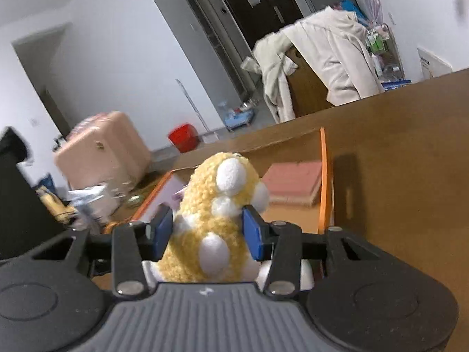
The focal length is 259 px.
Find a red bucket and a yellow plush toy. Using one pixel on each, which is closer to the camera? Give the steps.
Red bucket: pixel (184, 137), depth ≈ 313.5 cm
Yellow plush toy: pixel (217, 220), depth ≈ 13.4 cm
Depths: 13.4 < 313.5
Closer: yellow plush toy
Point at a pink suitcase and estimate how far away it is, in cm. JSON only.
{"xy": [102, 147], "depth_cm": 70.8}
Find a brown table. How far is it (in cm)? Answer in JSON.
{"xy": [415, 179], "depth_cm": 26.4}
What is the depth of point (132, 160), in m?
0.753
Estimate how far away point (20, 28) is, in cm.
233.3
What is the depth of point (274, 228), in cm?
9.9
